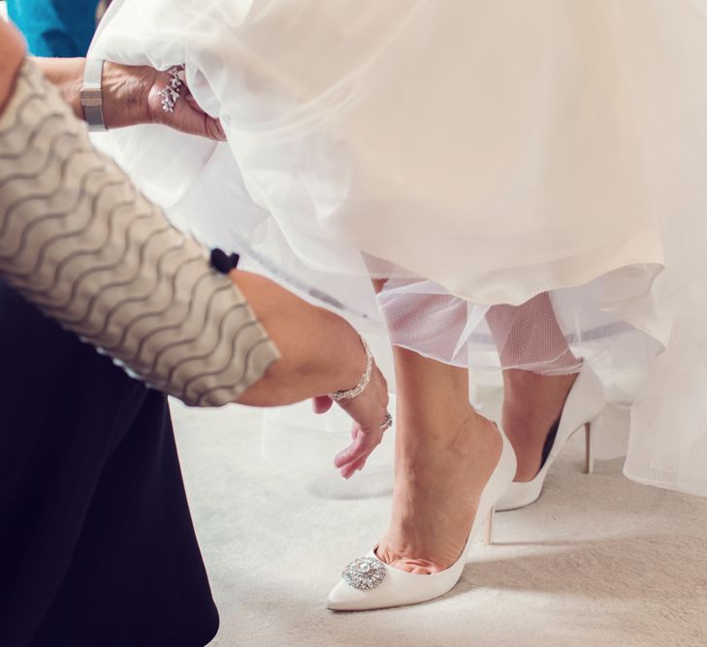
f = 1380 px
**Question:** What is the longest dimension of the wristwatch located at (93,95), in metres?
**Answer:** about 0.07m

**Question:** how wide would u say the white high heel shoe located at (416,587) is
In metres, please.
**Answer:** about 0.08m

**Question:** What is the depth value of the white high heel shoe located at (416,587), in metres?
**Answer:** about 1.29m

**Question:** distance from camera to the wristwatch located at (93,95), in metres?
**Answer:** about 1.28m

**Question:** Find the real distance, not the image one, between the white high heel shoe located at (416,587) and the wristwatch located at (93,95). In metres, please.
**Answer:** about 0.55m

